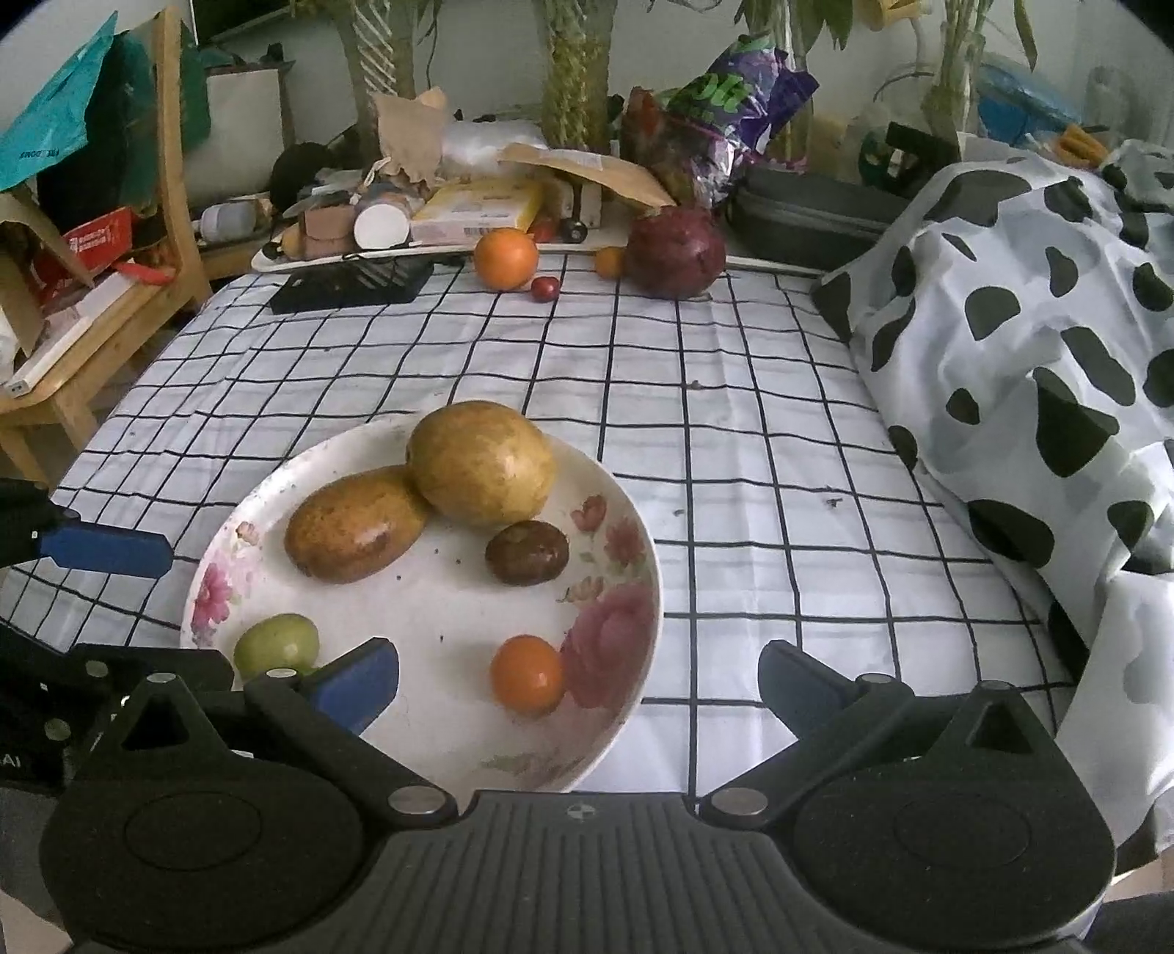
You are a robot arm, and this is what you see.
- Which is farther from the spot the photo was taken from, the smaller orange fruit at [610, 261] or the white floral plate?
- The smaller orange fruit.
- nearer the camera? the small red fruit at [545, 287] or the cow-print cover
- The cow-print cover.
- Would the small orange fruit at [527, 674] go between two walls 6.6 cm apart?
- Yes.
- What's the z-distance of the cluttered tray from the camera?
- 45.2 cm.
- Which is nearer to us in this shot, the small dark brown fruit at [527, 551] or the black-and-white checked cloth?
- The small dark brown fruit.
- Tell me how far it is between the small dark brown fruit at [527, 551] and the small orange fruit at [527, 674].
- 5.3 cm.
